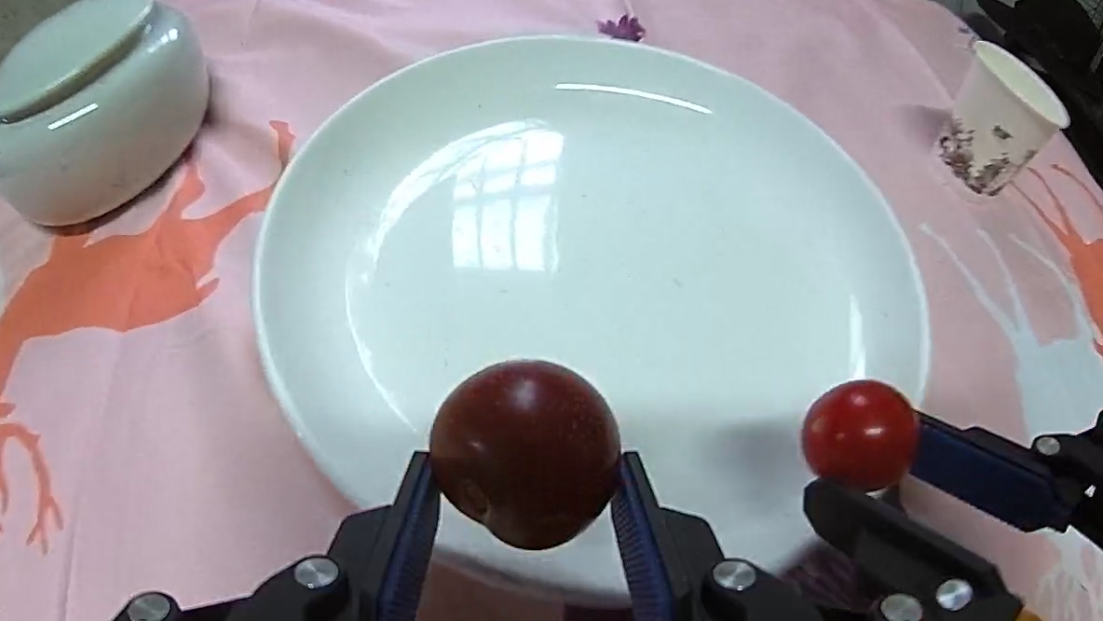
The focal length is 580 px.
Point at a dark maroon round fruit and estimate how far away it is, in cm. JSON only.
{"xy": [524, 453], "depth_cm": 10.5}
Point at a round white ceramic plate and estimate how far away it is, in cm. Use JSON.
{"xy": [708, 176], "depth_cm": 25.1}
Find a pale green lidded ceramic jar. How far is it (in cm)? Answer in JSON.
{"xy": [89, 120], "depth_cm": 19.1}
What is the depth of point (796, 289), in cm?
21.8
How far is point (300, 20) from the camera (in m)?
0.304
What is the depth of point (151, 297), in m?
0.206
